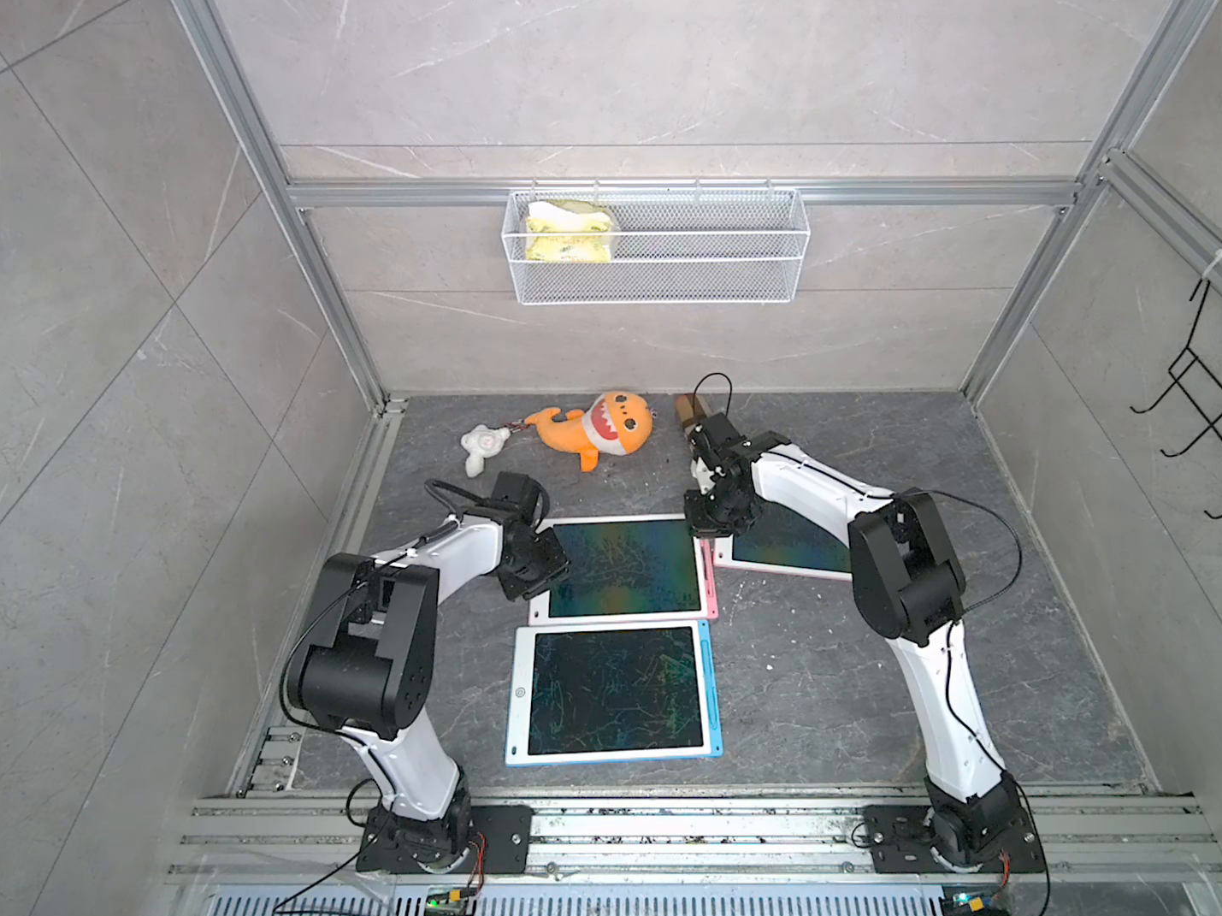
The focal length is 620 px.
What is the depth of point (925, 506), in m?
0.61
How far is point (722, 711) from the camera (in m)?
0.85
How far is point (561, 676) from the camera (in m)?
0.88
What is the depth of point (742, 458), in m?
0.76
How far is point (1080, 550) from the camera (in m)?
0.99
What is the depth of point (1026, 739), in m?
0.83
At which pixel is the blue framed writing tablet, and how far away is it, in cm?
(587, 693), 86.0 cm
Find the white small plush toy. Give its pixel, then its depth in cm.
(481, 444), 110.0 cm
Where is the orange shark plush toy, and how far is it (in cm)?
(614, 422), 106.9 cm
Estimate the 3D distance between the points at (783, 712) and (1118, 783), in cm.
42.9
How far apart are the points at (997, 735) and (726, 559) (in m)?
0.43
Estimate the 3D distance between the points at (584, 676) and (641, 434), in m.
0.41
